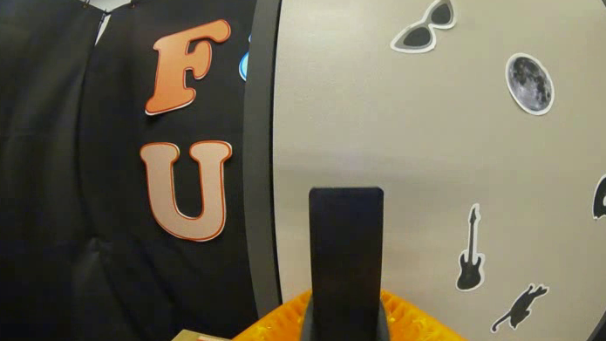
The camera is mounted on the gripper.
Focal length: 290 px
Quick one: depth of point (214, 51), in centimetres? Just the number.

74.8

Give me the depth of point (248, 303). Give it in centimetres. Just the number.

76.1

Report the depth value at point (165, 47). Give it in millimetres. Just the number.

774

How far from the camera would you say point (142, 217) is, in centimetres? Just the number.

80.5

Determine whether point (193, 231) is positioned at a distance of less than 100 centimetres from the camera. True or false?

True

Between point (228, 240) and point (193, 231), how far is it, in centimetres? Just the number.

11.8

